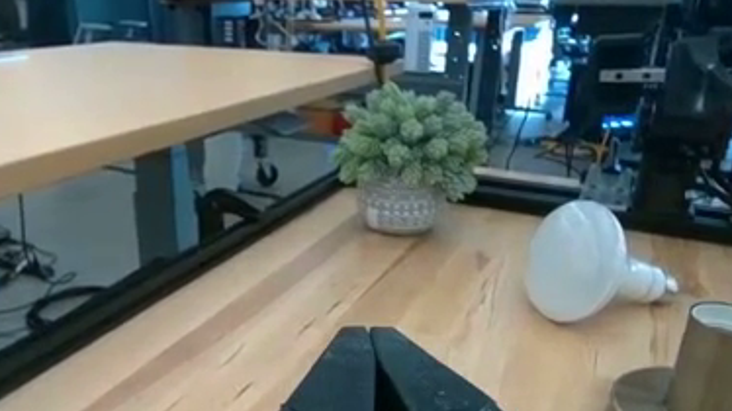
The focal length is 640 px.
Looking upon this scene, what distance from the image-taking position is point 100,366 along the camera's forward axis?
1.348 feet

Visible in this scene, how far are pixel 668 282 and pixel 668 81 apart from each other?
0.531ft

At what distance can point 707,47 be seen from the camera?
1.674ft

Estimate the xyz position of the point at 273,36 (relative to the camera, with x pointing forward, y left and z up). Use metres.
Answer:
(2.919, 0.429, 0.765)

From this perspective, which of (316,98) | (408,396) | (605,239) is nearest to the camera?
(408,396)

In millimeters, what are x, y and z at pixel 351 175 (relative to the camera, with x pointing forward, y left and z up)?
(636, 16, 29)

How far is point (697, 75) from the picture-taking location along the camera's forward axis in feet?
1.66

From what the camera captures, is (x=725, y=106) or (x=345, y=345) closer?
(x=345, y=345)

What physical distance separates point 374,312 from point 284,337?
8.1cm

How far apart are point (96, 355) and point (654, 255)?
1.721 ft

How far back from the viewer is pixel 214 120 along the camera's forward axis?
2.339 ft

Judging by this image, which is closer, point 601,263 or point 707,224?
point 601,263

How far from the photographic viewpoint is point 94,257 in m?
2.47

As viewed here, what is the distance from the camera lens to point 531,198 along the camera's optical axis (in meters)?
0.75

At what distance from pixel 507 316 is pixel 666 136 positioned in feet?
0.97

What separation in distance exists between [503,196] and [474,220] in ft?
0.20

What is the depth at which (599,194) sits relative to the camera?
0.76m

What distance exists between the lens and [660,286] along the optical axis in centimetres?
52.6

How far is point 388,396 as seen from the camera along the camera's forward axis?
8.3cm

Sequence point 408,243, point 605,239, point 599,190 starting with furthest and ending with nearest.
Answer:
point 599,190
point 408,243
point 605,239

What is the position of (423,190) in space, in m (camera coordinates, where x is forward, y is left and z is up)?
(0.636, -0.055, 0.013)

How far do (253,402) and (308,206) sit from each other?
0.38 m

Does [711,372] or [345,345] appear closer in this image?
[345,345]
